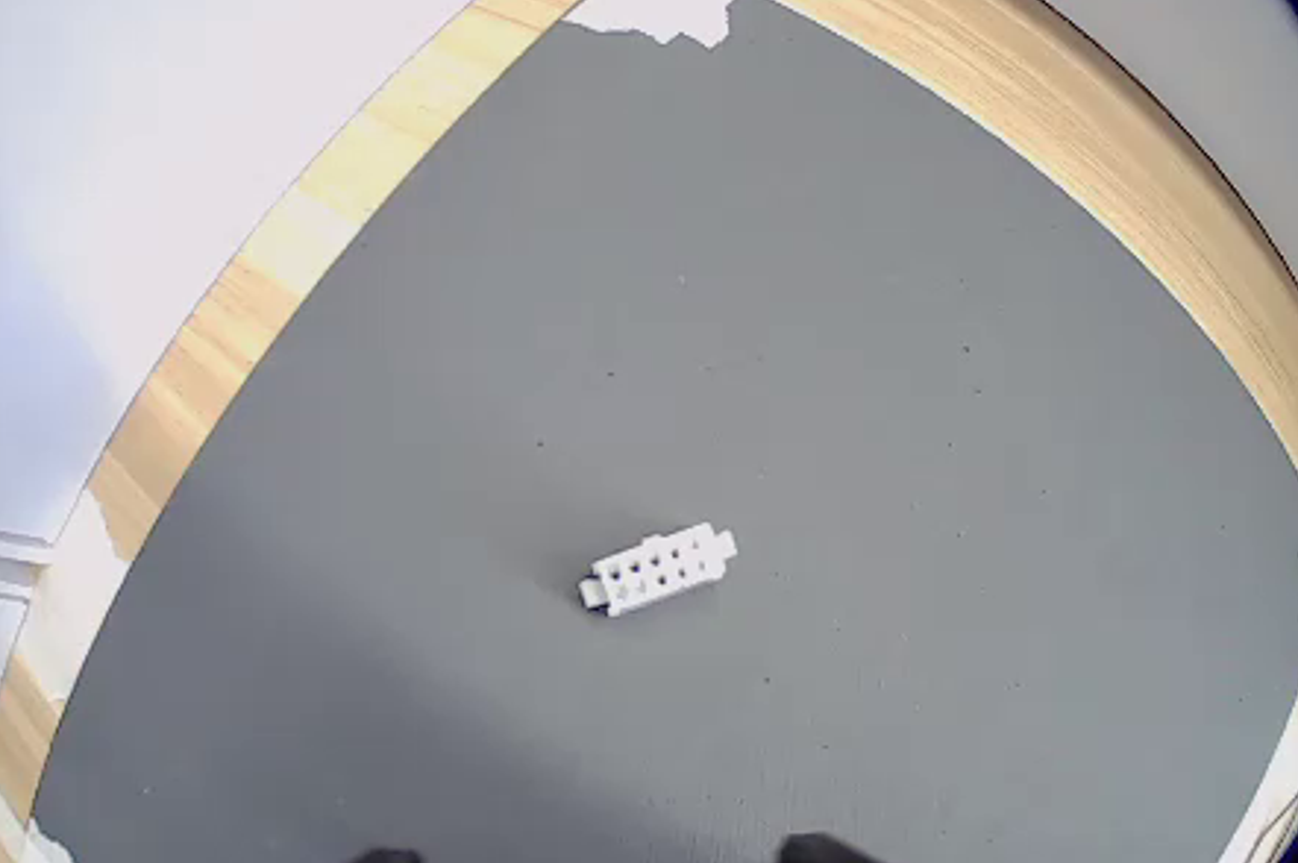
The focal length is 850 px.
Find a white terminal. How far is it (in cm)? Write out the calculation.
Position in the image: (671, 565)
Opposite edges: (584, 595), (732, 540)
Size in the image = √((732 − 584)² + (595 − 540)²) = 158 px
True size ≈ 3.1 cm
Distance from the camera = focal length × true size / size in the image = 850 × 3.1 / 158 = 16.7 cm
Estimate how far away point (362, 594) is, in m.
0.177
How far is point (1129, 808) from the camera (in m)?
0.151
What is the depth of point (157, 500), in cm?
18.3
